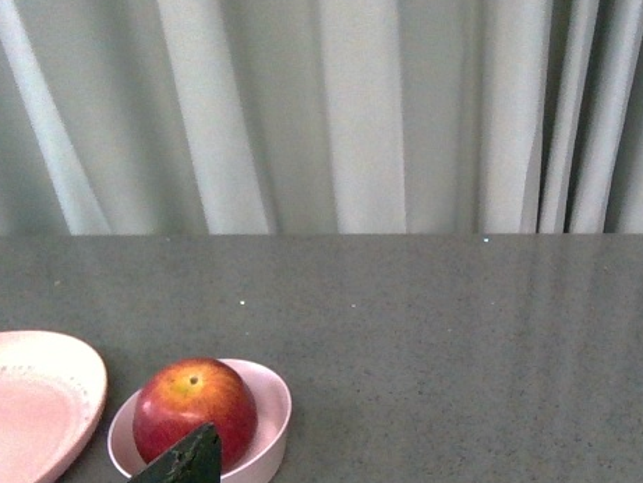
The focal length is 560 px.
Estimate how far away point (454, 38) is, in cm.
60.5
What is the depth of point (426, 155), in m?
0.672
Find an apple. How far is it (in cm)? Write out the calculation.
Location: (198, 391)
Edges: (136, 404), (258, 420)
Apparent span = √((258 - 136)² + (420 - 404)²) = 123 px
Real span ≈ 7.7 cm
Distance = focal length · real span / apparent span = 560 · 7.7 / 123 = 35.1 cm
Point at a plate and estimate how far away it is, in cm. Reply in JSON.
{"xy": [31, 385], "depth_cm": 47.0}
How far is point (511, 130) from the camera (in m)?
0.635
